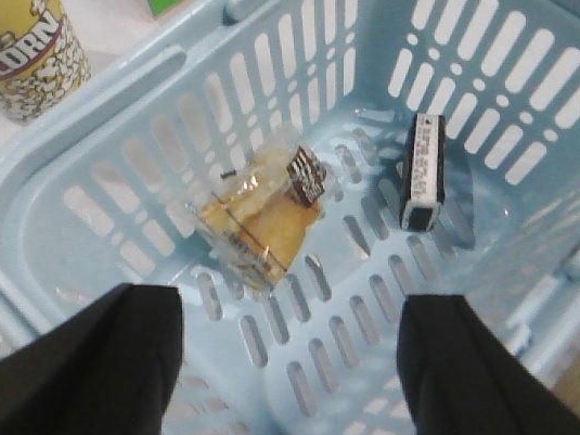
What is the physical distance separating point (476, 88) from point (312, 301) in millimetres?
187

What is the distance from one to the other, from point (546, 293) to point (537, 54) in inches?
6.29

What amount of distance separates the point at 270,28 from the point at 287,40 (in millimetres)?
22

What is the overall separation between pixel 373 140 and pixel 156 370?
368mm

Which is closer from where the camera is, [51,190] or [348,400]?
[51,190]

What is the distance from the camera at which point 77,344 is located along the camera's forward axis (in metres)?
0.086

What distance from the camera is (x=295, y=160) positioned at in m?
0.330

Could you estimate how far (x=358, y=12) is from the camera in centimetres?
35.6

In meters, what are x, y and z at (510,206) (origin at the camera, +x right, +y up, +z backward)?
(0.168, 0.008, -0.405)

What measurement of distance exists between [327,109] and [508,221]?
0.539ft

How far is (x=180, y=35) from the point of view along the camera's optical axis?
0.862 feet

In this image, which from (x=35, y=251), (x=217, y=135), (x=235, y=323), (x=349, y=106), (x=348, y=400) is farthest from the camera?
(x=349, y=106)

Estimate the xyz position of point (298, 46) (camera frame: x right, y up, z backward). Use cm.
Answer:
(0.6, 10.8, -33.4)

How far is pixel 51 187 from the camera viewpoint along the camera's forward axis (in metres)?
0.249

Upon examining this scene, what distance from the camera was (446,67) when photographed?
365 millimetres

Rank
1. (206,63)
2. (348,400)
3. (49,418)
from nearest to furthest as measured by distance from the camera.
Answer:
(49,418), (206,63), (348,400)

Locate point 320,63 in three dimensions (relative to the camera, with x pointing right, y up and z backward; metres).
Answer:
(0.021, 0.107, -0.368)

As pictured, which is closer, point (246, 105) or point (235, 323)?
point (246, 105)

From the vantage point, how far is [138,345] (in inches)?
3.72

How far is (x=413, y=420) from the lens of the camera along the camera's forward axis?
0.103 metres

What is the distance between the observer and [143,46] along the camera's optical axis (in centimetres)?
25.4

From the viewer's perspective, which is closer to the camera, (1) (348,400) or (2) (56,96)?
(1) (348,400)

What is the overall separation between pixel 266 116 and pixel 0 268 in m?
0.199
